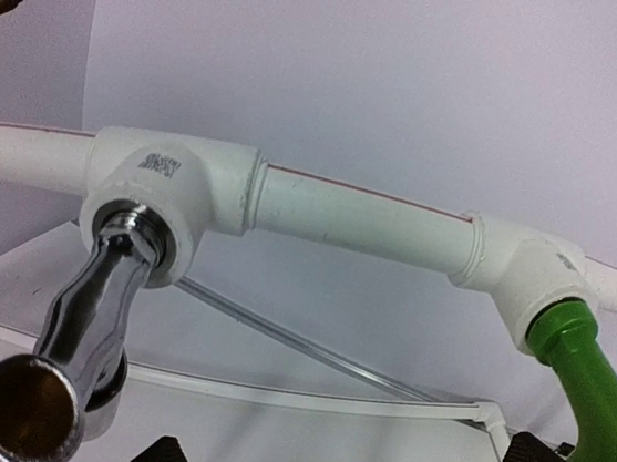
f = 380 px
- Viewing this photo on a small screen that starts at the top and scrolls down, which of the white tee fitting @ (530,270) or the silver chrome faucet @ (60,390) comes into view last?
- The silver chrome faucet.
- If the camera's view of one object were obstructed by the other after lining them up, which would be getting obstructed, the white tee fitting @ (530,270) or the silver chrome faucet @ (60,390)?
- The white tee fitting.
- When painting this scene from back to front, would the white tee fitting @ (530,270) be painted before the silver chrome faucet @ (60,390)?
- Yes.
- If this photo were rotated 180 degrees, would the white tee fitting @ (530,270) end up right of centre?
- No.
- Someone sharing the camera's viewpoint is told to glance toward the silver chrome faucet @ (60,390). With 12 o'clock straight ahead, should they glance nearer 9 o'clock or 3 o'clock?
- 9 o'clock.
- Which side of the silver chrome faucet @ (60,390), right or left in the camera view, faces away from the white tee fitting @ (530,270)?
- Left.
